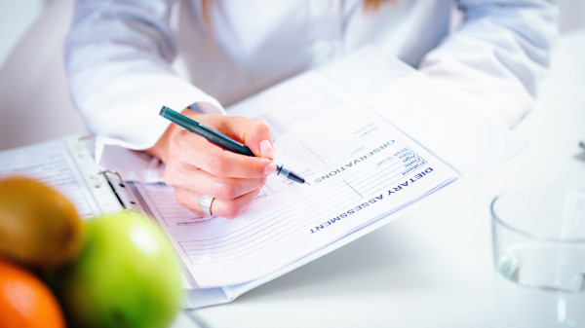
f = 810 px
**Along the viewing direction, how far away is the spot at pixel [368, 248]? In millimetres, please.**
640

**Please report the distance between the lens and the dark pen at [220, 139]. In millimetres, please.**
645

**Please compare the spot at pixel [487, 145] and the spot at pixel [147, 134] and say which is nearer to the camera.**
spot at pixel [487, 145]

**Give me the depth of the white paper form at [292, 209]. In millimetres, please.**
645

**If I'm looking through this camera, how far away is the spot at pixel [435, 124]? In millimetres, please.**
687

